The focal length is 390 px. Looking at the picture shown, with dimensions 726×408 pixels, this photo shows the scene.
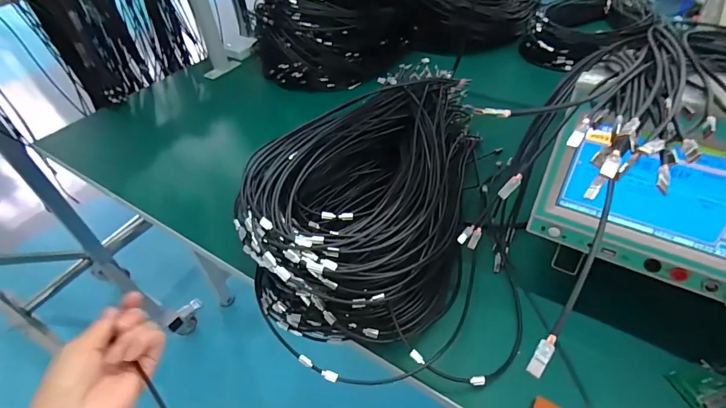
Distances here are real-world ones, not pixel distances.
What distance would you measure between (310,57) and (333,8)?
105mm

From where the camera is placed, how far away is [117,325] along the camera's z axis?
338 millimetres

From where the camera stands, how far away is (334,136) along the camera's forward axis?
0.520 m

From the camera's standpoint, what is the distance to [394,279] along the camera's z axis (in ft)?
1.354

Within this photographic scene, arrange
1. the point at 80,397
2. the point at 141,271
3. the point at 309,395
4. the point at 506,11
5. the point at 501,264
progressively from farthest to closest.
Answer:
the point at 141,271 → the point at 309,395 → the point at 506,11 → the point at 501,264 → the point at 80,397

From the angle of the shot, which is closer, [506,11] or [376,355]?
[376,355]

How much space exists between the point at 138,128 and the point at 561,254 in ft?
2.722

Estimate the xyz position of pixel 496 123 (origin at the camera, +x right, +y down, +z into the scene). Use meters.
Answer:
(0.246, -0.148, 0.723)

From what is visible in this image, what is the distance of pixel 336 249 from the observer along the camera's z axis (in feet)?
1.299

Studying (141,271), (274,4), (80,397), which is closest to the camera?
(80,397)

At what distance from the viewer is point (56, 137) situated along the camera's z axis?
815 mm

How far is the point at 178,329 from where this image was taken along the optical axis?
4.012 feet

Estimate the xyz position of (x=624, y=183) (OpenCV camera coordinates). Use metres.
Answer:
(0.252, -0.020, 0.378)

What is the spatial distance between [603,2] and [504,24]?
332 mm

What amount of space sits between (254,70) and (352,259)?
73.5 cm

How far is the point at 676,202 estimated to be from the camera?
1.169 feet

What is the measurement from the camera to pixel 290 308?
0.452m

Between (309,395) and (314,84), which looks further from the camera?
(309,395)

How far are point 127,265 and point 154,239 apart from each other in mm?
108

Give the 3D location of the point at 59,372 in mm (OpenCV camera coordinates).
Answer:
(-223, 124, 289)

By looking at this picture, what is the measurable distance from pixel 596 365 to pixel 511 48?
85.8cm

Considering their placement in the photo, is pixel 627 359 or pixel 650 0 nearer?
pixel 627 359

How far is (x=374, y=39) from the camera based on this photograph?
90.9 centimetres
